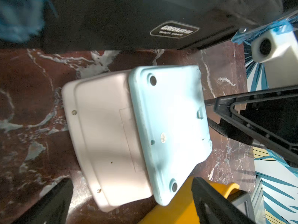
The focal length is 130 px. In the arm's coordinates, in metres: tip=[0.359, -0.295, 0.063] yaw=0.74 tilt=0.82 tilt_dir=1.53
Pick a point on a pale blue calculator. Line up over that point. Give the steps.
Pale blue calculator: pixel (170, 124)
Going straight down, the gripper lands at: (119, 174)
Offset right in the picture: about 0.042 m
Offset up in the picture: about 0.042 m
Picture right, in the arm's axes = (cos(yaw), sin(yaw)) = (cos(0.74), sin(0.74)) = (0.738, 0.674)
Picture up, in the arm's axes = (-sin(yaw), cos(yaw)) = (-0.674, 0.738)
Move = offset right * picture right + offset up * picture up = 0.042 * (0.738, 0.674) + 0.042 * (-0.674, 0.738) = (0.003, 0.059) m
Target = tip + move = (0.359, -0.295) + (0.003, 0.059) = (0.362, -0.236) m
Distance to move = sqrt(0.003^2 + 0.059^2) = 0.059 m
Already lined up (within 0.02 m)? 0.059 >= 0.02, so no
